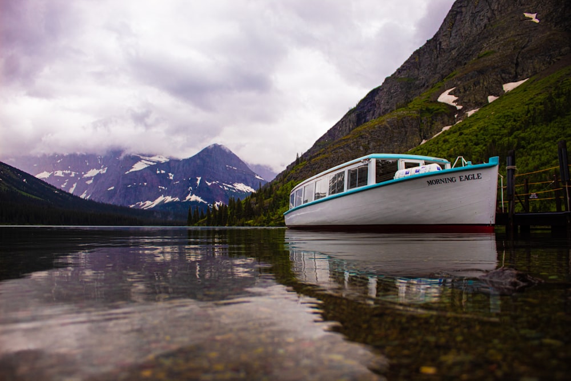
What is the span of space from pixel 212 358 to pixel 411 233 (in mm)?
14958

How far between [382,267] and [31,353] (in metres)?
3.46

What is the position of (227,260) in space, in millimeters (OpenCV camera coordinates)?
(-895, 1085, 5031)

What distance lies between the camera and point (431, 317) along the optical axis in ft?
5.93

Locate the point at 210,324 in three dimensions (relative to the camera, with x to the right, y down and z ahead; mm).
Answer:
(-394, 710, 1723)

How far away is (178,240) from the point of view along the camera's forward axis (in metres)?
13.2

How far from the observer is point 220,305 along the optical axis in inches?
84.4

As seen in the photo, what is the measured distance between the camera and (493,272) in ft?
9.82

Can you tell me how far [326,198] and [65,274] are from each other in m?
17.6

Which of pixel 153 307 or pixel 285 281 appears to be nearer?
pixel 153 307

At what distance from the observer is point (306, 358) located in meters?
1.29

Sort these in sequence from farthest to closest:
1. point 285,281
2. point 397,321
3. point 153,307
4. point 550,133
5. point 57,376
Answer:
1. point 550,133
2. point 285,281
3. point 153,307
4. point 397,321
5. point 57,376

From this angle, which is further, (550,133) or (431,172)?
(550,133)

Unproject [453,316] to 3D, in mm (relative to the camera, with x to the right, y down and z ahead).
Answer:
(940, 708, 1827)

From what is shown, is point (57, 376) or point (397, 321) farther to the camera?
point (397, 321)

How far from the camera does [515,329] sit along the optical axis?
5.12ft

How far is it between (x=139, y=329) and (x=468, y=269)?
3417 millimetres

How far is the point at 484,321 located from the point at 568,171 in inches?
650

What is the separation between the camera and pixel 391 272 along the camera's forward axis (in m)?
3.57

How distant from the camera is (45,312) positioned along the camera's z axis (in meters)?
2.01

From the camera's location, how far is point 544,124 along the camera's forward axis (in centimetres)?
5909

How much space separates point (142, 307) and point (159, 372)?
111 centimetres

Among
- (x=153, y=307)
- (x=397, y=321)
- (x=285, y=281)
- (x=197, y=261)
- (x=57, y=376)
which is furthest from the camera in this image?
(x=197, y=261)
